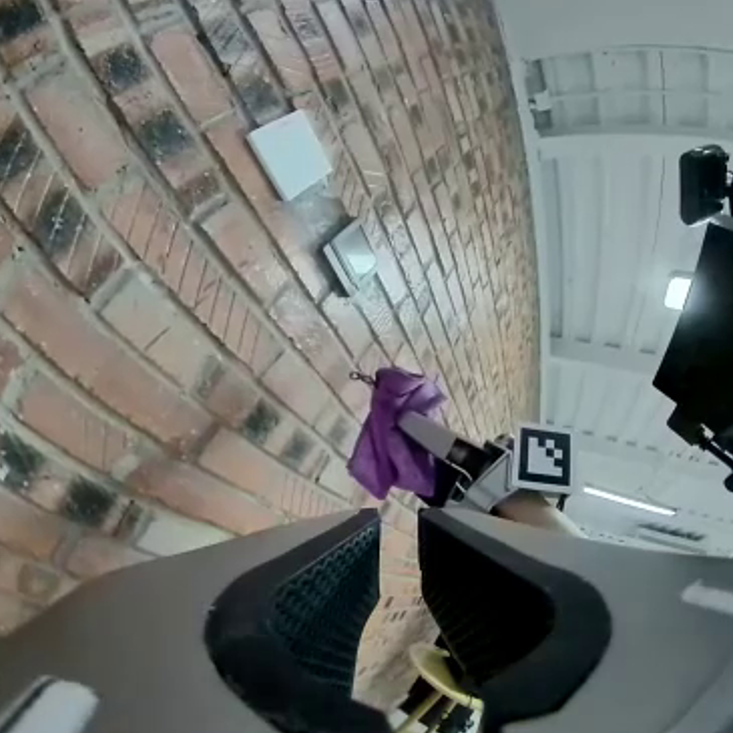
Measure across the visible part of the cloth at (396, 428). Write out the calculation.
Actual size ≈ 13.4 cm
Edges: (390, 488), (403, 370)
Size in pixels = √((403 − 390)² + (488 − 370)²) = 119 px
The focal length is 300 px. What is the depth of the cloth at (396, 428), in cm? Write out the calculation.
Distance = focal length × actual size / size in pixels = 300 × 13.4 / 119 = 33.8 cm
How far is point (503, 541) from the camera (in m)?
0.07
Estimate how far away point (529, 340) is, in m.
1.45
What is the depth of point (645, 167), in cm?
105.1
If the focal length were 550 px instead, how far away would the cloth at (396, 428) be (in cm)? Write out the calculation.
Distance = focal length × actual size / size in pixels = 550 × 13.4 / 119 = 61.9 cm
